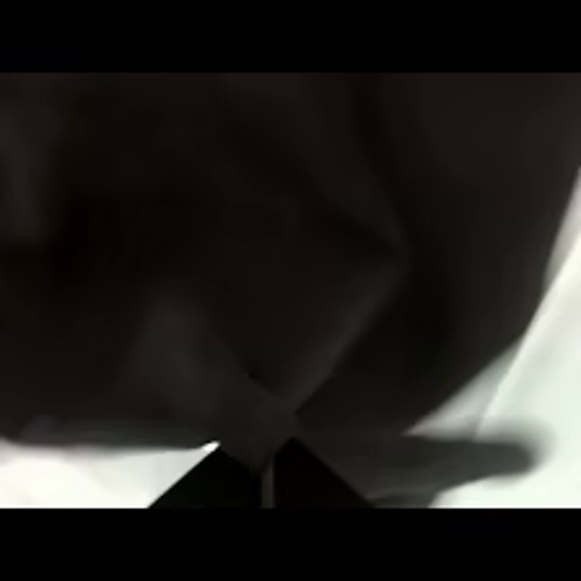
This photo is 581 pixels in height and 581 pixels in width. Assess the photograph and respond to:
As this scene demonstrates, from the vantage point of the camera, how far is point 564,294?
23.9cm

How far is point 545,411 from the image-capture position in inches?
10.08

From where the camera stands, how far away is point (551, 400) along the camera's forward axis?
0.254 m

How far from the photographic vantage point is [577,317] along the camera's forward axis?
240mm

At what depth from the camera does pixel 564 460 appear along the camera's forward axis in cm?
25.7

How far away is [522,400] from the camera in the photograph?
0.260 meters

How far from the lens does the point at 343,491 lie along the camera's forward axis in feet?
0.456

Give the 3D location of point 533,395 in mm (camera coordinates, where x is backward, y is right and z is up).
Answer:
(-257, 121, -31)

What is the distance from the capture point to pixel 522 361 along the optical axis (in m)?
0.256

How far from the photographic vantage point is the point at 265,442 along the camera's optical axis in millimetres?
178
